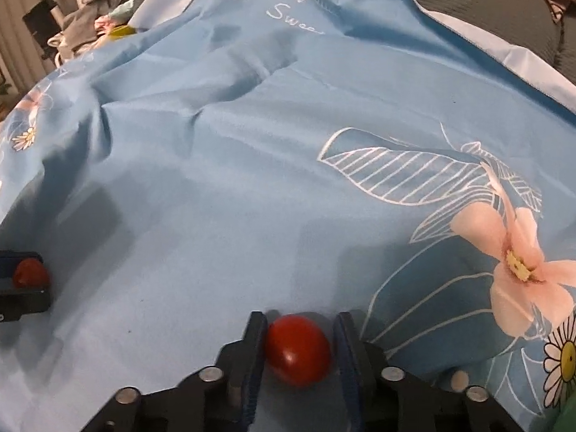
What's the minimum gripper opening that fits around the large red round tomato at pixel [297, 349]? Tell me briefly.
Approximately 1.0 inches.
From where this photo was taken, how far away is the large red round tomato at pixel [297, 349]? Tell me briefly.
Roughly 3.9 inches from the viewpoint.
